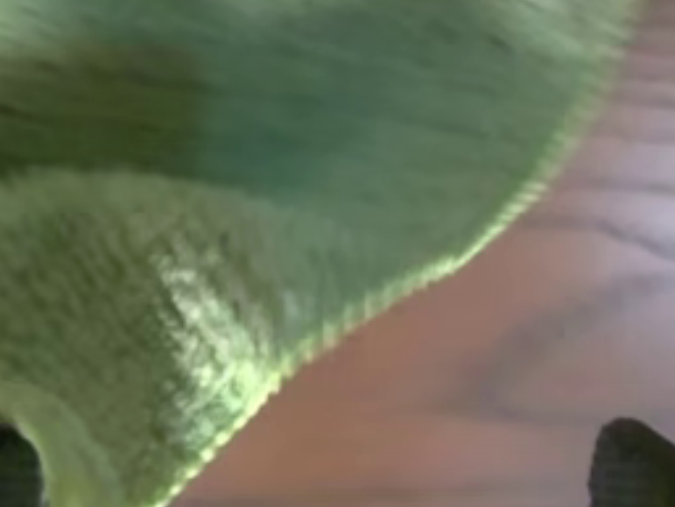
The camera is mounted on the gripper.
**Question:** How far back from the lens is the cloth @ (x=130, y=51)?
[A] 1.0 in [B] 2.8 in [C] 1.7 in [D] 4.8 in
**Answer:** [D]

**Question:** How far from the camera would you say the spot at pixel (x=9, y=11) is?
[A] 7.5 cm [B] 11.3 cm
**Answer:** [B]

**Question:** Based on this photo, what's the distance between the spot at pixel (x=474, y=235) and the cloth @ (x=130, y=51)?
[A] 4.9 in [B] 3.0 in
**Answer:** [B]

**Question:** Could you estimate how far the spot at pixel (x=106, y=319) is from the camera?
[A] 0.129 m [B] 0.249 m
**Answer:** [A]

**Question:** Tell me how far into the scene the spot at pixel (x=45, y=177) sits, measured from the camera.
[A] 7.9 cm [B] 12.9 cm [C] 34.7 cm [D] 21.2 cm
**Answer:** [B]

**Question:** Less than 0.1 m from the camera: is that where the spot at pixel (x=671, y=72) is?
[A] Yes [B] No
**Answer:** [B]

